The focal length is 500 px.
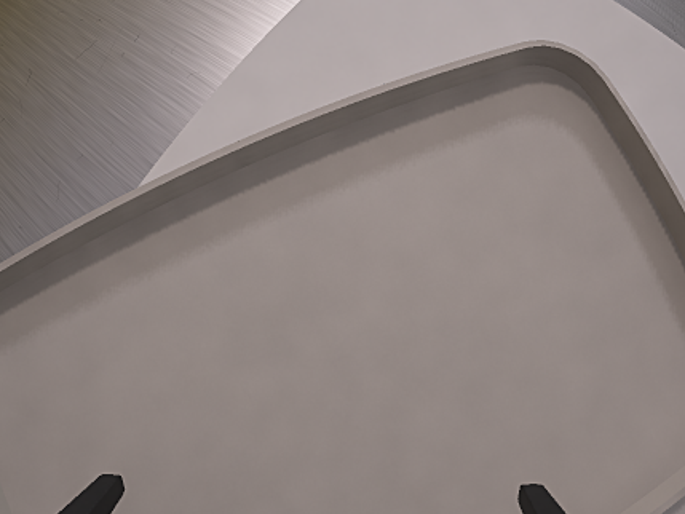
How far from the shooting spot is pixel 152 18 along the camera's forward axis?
20.5cm

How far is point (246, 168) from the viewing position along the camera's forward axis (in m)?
0.179

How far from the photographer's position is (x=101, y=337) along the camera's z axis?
0.532 feet

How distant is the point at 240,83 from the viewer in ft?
0.633

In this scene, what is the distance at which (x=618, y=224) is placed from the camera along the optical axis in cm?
17.3

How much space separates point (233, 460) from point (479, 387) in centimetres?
8.5

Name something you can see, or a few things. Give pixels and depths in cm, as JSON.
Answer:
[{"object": "tray", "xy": [353, 372], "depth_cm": 15.9}]

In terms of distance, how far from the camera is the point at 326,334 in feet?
0.533

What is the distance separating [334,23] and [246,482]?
0.607ft

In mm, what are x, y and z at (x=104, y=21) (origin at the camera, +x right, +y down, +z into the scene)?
(-116, -116, 206)

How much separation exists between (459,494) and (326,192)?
0.113 meters

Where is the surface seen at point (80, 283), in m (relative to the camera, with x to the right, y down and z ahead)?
(-0.097, 0.008, 0.168)

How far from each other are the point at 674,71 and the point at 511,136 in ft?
0.364

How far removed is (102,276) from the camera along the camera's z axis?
0.168 m

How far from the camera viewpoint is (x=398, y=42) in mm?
198
